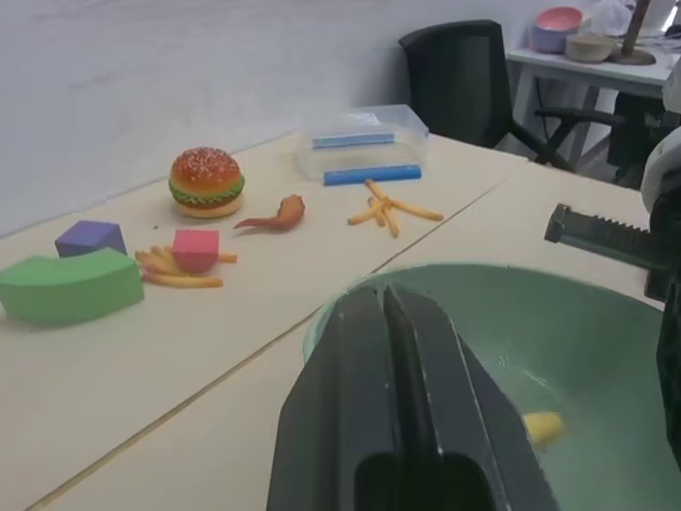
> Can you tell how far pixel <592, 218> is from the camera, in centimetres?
19.3
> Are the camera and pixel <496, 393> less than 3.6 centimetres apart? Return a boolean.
False
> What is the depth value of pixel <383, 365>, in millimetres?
67
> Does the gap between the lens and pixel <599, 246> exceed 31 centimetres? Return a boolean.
False
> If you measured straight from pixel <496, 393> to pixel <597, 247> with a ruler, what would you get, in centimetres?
15.1
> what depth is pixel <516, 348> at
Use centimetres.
23.6
